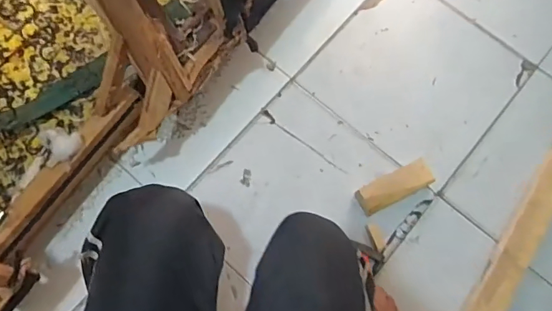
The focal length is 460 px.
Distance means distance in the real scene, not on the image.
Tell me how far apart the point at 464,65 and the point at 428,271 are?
458 mm

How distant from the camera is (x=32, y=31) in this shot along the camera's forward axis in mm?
790

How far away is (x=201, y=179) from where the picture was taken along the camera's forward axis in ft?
3.08

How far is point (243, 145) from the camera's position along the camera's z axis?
38.04 inches

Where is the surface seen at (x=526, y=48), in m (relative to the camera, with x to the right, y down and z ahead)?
(0.566, -0.243, 1.097)

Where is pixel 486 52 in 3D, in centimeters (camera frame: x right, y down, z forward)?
(46.1, -22.7, 105.9)

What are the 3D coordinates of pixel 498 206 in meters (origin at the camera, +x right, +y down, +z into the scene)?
(0.450, 0.105, 0.975)

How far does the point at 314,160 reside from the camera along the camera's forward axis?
0.97 meters

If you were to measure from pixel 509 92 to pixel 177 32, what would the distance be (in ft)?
2.34

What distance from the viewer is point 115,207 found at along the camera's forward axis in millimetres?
561

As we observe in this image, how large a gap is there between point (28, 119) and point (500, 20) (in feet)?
3.45

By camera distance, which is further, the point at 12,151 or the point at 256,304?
the point at 12,151

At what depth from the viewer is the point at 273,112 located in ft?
3.28

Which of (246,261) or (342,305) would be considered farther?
(246,261)

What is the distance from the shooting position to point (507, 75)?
3.406ft

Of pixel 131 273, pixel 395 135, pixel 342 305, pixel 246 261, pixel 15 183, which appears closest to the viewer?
pixel 131 273

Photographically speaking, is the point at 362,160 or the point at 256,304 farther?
the point at 362,160

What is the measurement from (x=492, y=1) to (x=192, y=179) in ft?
2.70

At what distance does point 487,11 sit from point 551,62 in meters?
0.25

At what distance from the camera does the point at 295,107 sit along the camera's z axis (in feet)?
3.30

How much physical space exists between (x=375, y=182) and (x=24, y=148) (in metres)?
0.66

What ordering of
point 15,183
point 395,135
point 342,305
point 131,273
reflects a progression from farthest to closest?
point 395,135, point 15,183, point 342,305, point 131,273

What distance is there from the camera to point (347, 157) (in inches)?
38.75
